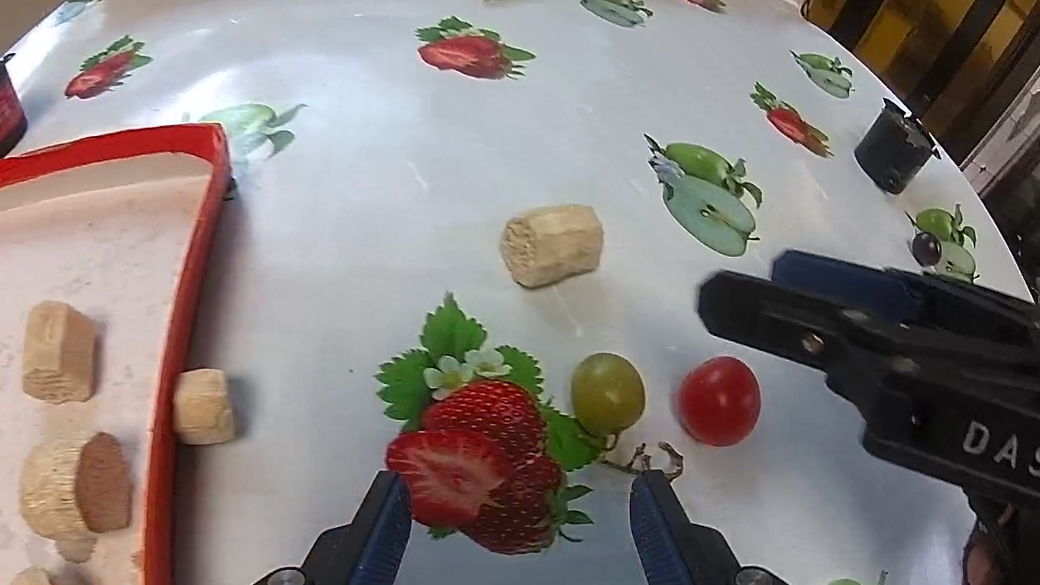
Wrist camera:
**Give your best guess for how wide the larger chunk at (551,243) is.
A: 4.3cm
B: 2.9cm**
B

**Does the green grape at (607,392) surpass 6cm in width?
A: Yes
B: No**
B

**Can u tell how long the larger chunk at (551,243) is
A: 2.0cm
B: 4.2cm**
B

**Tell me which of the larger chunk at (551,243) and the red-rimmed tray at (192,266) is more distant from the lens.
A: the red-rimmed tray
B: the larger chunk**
B

